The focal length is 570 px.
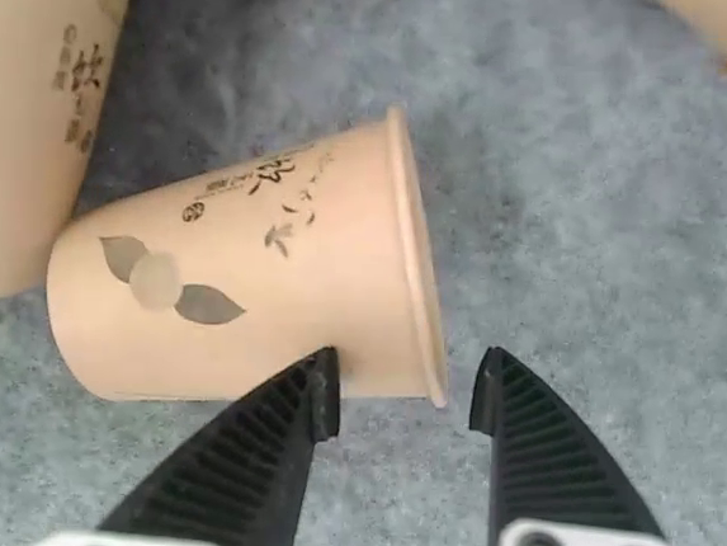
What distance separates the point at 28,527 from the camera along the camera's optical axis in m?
0.227

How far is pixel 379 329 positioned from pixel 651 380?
14.2 centimetres

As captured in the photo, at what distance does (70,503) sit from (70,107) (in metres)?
0.169

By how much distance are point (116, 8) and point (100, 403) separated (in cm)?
13.8

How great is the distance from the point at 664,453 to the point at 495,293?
108 millimetres

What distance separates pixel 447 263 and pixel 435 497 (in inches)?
4.10

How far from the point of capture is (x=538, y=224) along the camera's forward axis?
7.15 inches

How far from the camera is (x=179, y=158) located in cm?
16.6

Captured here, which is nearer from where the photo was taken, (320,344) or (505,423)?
(505,423)

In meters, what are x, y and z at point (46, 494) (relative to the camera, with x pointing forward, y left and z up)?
(0.220, 0.119, -0.083)

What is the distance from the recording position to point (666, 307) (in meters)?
0.199

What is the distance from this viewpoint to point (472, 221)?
0.590 ft

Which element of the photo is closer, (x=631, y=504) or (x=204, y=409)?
(x=631, y=504)

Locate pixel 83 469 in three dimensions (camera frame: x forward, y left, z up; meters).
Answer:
(0.216, 0.103, -0.072)

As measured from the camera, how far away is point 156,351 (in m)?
0.140

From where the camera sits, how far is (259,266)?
0.122m

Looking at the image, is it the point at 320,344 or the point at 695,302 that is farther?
the point at 695,302

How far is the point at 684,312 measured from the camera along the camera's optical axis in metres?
0.200

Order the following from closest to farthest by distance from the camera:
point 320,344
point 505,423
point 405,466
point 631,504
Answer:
point 631,504 < point 505,423 < point 320,344 < point 405,466

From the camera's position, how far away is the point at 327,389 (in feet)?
0.393

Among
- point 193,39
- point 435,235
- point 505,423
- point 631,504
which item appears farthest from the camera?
point 435,235

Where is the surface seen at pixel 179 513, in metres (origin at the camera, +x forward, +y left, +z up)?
(0.082, 0.026, -0.034)

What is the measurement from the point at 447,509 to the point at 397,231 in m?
0.166
